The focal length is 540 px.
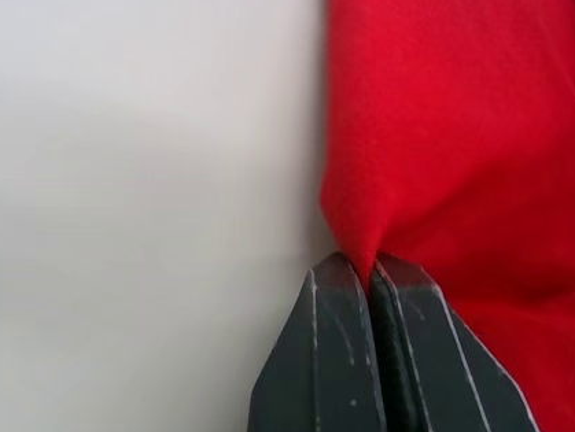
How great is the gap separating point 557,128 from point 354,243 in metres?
0.07

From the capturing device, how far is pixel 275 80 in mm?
131

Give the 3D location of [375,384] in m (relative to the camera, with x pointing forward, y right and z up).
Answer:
(0.060, 0.010, -0.019)

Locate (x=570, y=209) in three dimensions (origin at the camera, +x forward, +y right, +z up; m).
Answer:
(0.111, 0.059, 0.001)

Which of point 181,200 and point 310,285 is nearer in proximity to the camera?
point 310,285

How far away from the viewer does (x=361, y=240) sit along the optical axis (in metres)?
0.09

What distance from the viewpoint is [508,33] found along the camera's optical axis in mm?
138

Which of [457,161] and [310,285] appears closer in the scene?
[310,285]

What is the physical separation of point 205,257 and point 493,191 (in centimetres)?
5.9

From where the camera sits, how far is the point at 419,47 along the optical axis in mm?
124

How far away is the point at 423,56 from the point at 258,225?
0.06m

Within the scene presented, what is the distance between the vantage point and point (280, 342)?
0.07m

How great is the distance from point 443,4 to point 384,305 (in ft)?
0.32

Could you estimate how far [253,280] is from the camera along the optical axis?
3.97 inches

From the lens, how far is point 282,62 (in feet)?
0.45

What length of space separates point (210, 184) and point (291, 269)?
0.97 inches

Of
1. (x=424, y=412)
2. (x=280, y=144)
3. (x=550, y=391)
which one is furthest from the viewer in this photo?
(x=280, y=144)

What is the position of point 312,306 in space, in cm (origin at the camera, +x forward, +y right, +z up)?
(7.0, 0.3, -1.2)

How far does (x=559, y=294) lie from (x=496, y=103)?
46mm

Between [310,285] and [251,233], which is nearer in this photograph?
[310,285]

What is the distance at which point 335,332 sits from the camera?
65 millimetres

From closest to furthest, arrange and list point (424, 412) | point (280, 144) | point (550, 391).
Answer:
1. point (424, 412)
2. point (550, 391)
3. point (280, 144)

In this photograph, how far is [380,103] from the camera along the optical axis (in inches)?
4.25
